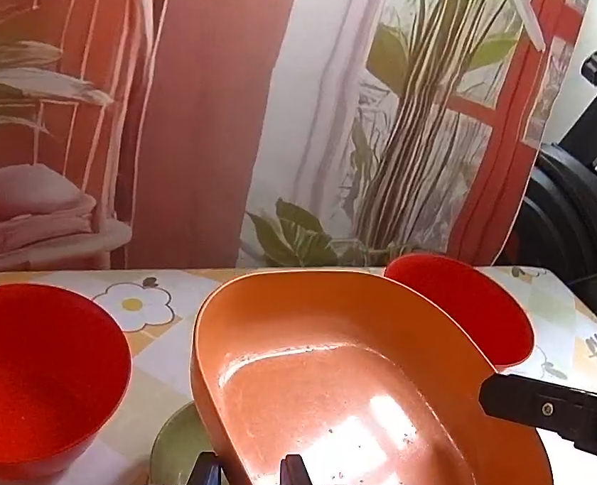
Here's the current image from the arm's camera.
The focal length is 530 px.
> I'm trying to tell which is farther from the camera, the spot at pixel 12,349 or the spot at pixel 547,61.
The spot at pixel 547,61 is the farther one.
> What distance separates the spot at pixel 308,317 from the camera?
The camera is 23.0 cm from the spot at pixel 308,317.
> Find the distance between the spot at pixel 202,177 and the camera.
It's roughly 49.7 cm from the lens.
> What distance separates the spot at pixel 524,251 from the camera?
Looks like 79.8 cm.
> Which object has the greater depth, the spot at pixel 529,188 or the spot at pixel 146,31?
The more distant is the spot at pixel 529,188.
